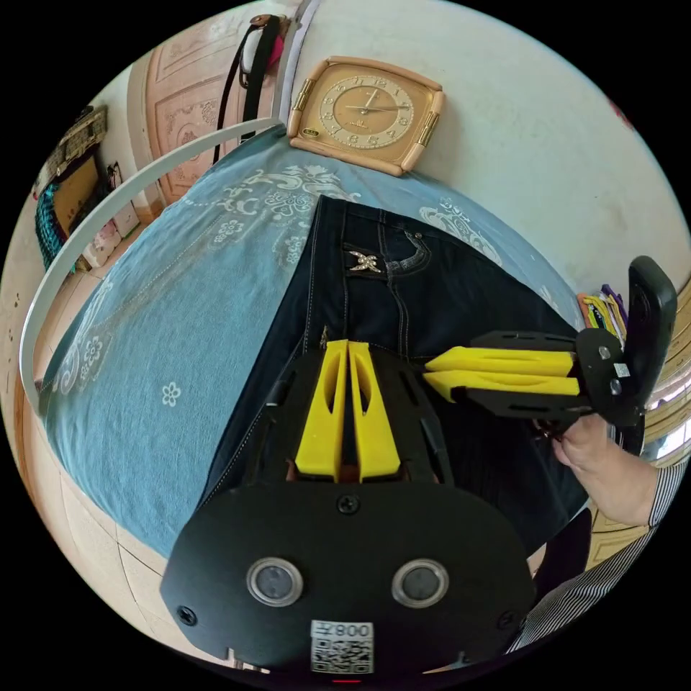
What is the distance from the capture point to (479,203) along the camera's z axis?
2.381 ft

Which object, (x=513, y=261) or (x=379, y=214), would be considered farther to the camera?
(x=513, y=261)

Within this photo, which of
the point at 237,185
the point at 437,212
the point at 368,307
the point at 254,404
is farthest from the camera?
the point at 437,212

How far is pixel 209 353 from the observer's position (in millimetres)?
235

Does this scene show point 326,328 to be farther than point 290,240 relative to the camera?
No

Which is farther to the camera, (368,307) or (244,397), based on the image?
(368,307)

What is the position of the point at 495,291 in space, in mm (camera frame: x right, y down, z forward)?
(371, -153, 417)

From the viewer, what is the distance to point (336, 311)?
0.277 meters

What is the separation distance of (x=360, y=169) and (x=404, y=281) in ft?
1.869

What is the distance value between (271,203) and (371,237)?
254mm

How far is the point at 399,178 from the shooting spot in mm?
584

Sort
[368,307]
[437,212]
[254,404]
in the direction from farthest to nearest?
[437,212] > [368,307] > [254,404]

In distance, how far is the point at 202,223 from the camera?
0.311 metres

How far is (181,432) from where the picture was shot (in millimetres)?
189

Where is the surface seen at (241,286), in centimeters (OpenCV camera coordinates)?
(-16.7, -10.4, 28.3)

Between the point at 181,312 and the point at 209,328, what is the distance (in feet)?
0.205

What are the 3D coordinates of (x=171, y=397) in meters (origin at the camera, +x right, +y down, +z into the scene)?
(-0.230, 0.059, 0.200)

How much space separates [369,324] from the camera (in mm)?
286

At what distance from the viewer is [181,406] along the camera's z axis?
201 mm

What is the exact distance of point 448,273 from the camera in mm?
377

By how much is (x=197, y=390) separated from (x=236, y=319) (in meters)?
0.111

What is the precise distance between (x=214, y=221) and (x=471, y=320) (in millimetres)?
561

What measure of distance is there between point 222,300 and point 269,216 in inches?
9.07
